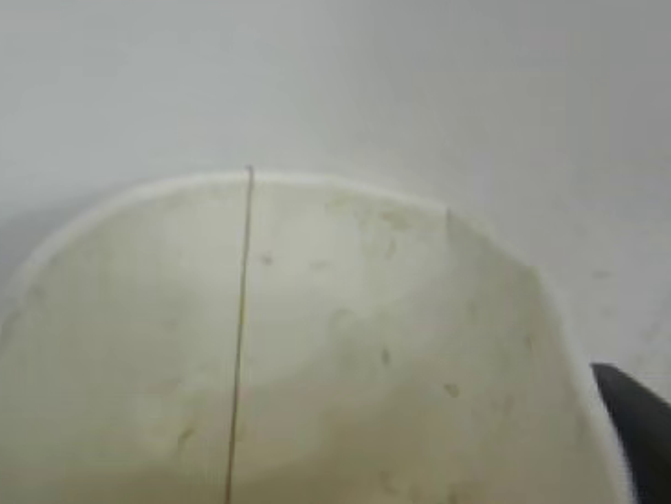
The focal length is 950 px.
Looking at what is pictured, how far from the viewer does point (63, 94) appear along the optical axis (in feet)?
0.46

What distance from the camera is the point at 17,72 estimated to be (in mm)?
140

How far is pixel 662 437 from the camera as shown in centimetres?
10.1

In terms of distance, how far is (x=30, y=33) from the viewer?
0.452ft

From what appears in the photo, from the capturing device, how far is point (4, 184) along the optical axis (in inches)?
5.82

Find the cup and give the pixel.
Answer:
[277,420]

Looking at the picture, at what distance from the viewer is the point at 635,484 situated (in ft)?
0.34

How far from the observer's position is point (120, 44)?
13.7cm

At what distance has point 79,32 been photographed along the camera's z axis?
0.14 m
